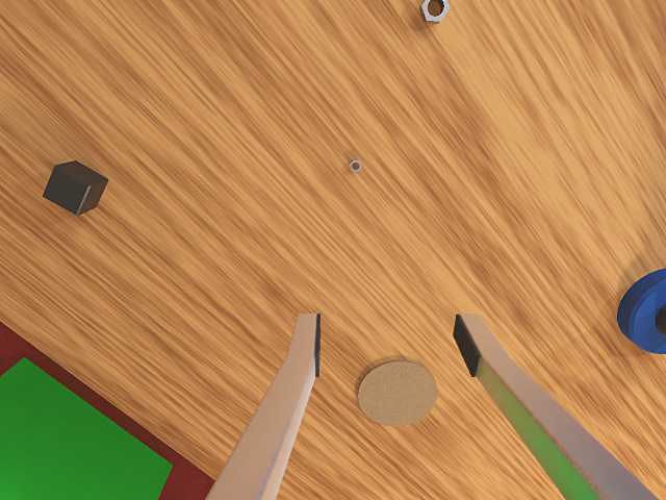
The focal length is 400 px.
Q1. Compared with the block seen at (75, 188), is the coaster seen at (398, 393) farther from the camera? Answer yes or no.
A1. Yes

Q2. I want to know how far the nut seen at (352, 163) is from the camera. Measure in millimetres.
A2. 350 mm

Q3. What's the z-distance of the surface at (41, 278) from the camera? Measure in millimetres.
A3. 394 mm

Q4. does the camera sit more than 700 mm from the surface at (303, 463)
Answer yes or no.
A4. No

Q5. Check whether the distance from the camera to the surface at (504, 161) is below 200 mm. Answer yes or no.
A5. No

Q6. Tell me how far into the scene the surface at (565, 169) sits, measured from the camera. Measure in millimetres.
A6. 358 mm

